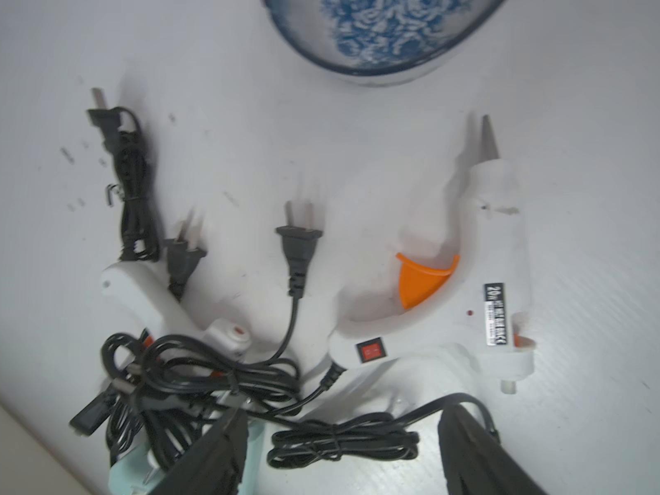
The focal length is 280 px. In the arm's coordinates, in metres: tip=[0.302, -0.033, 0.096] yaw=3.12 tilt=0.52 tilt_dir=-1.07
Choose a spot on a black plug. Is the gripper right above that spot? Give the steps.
Black plug: pixel (182, 250)
Going straight down, the gripper lands at: (350, 347)
Error right in the image ≈ -0.119 m
Error up in the image ≈ 0.049 m
Image right, in the arm's axes = (cos(yaw), sin(yaw)) = (cos(3.12), sin(3.12)) = (-1.000, 0.022)
Image up, in the arm's axes = (-sin(yaw), cos(yaw)) = (-0.022, -1.000)
Move = error right × image right + error up × image up = -0.119 × (-1.000, 0.022) + 0.049 × (-0.022, -1.000) = (0.118, -0.052) m
Goal = tip + move = (0.302, -0.033) + (0.118, -0.052) = (0.420, -0.085) m
Length of the move = √(0.118² + (-0.052)²) = 0.129 m
Lined up (within 0.02 m)? 0.129 ≥ 0.02, so no
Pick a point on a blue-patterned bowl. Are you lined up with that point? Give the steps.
Blue-patterned bowl: pixel (372, 40)
Going straight down, the gripper lands at: (350, 347)
Error right in the image ≈ 0.009 m
Error up in the image ≈ 0.166 m
Image right, in the arm's axes = (cos(yaw), sin(yaw)) = (cos(3.12), sin(3.12)) = (-1.000, 0.022)
Image up, in the arm's axes = (-sin(yaw), cos(yaw)) = (-0.022, -1.000)
Move = error right × image right + error up × image up = 0.009 × (-1.000, 0.022) + 0.166 × (-0.022, -1.000) = (-0.013, -0.166) m
Goal = tip + move = (0.302, -0.033) + (-0.013, -0.166) = (0.289, -0.199) m
Length of the move = √((-0.013)² + (-0.166)²) = 0.167 m
Lined up (within 0.02 m)? 0.167 ≥ 0.02, so no
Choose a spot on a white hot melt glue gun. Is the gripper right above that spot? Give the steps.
White hot melt glue gun: pixel (474, 313)
Going straight down, the gripper lands at: (350, 347)
Error right in the image ≈ 0.062 m
Error up in the image ≈ 0.022 m
Image right, in the arm's axes = (cos(yaw), sin(yaw)) = (cos(3.12), sin(3.12)) = (-1.000, 0.022)
Image up, in the arm's axes = (-sin(yaw), cos(yaw)) = (-0.022, -1.000)
Move = error right × image right + error up × image up = 0.062 × (-1.000, 0.022) + 0.022 × (-0.022, -1.000) = (-0.062, -0.021) m
Goal = tip + move = (0.302, -0.033) + (-0.062, -0.021) = (0.240, -0.054) m
Length of the move = √((-0.062)² + (-0.021)²) = 0.065 m
Lined up (within 0.02 m)? 0.065 ≥ 0.02, so no
